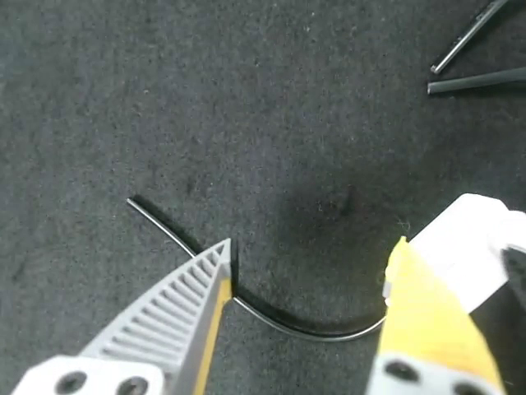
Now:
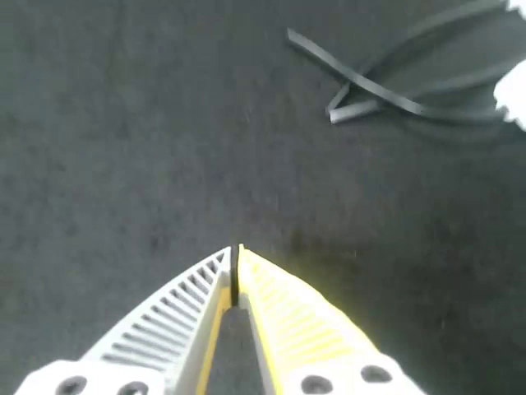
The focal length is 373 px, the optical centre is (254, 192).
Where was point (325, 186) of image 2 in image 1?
[390, 131]
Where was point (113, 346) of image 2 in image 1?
on the gripper
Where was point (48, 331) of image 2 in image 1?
[79, 260]
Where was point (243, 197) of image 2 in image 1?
[292, 135]
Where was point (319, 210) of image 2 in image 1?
[378, 160]
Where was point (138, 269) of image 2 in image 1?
[170, 206]
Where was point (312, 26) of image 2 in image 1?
out of view
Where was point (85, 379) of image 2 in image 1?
on the gripper
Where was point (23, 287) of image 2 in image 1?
[46, 212]
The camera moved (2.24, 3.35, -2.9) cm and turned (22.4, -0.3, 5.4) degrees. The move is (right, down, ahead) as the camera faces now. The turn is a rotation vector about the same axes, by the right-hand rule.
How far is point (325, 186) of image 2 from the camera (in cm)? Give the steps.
In image 1: (390, 131)
Lens distortion: small
Corrected for the turn = (390, 131) rotated by (-22.4, 0.3, -5.4) degrees = (394, 266)
Parallax in y = 266 − 186 = 80 px
Pixels from centre = 266 − 192 = 74 px
Depth = (focal length × move down − pixels from centre × move ahead) / parallax = (373 × 3.35 − 74 × (-2.9)) / 80 = (1249.55 − (-214.6)) / 80 = 1464.15 / 80 = 18.3 cm
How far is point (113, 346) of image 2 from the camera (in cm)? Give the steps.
In image 1: it moves with the camera, so can't triangulate
Estimated depth ≈ 8.2 cm
